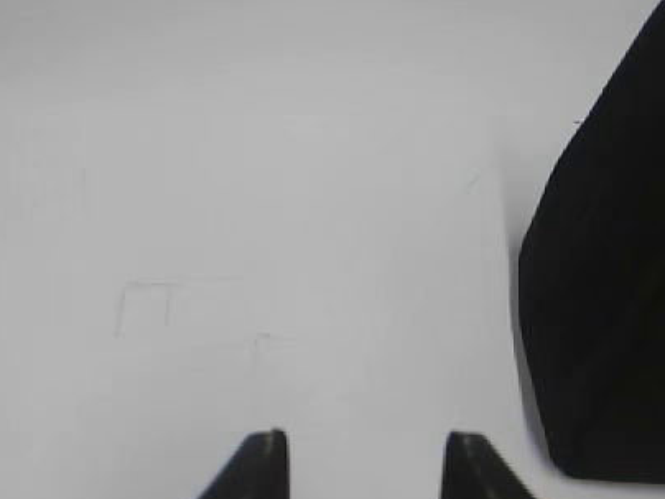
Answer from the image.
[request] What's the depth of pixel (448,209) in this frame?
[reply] Approximately 53.6 centimeters
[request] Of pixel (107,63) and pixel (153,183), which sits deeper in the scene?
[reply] Pixel (107,63)
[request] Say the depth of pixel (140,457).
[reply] Approximately 40.5 centimeters
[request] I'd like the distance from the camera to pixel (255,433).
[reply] Approximately 40.7 centimeters
